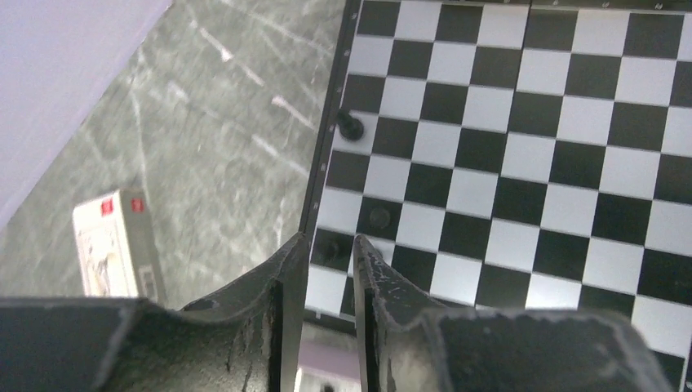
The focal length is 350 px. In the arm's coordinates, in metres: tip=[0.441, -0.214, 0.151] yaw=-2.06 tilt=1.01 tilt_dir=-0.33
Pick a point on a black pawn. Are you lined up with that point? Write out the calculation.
Black pawn: pixel (352, 130)
Going straight down, the gripper lands at: (377, 237)
Gap right in the image ≈ -0.016 m
Gap up in the image ≈ 0.080 m
Image right, in the arm's axes = (cos(yaw), sin(yaw)) = (cos(-2.06), sin(-2.06)) = (-0.470, -0.883)
Image up, in the arm's axes = (-sin(yaw), cos(yaw)) = (0.883, -0.470)
Move = gap right * image right + gap up * image up = -0.016 * (-0.470, -0.883) + 0.080 * (0.883, -0.470) = (0.078, -0.023) m
Target = tip + move = (0.441, -0.214) + (0.078, -0.023) = (0.519, -0.237) m
Length of the move = sqrt(0.078^2 + (-0.023)^2) = 0.081 m
Lined up (within 0.02 m)? 0.081 >= 0.02, so no
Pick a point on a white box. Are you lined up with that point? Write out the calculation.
White box: pixel (111, 220)
Going straight down, the gripper lands at: (377, 237)
Gap right in the image ≈ -0.234 m
Gap up in the image ≈ 0.014 m
Image right, in the arm's axes = (cos(yaw), sin(yaw)) = (cos(-2.06), sin(-2.06)) = (-0.470, -0.883)
Image up, in the arm's axes = (-sin(yaw), cos(yaw)) = (0.883, -0.470)
Move = gap right * image right + gap up * image up = -0.234 * (-0.470, -0.883) + 0.014 * (0.883, -0.470) = (0.122, 0.200) m
Target = tip + move = (0.441, -0.214) + (0.122, 0.200) = (0.563, -0.014) m
Length of the move = sqrt(0.122^2 + 0.200^2) = 0.234 m
Lined up (within 0.02 m)? 0.234 >= 0.02, so no
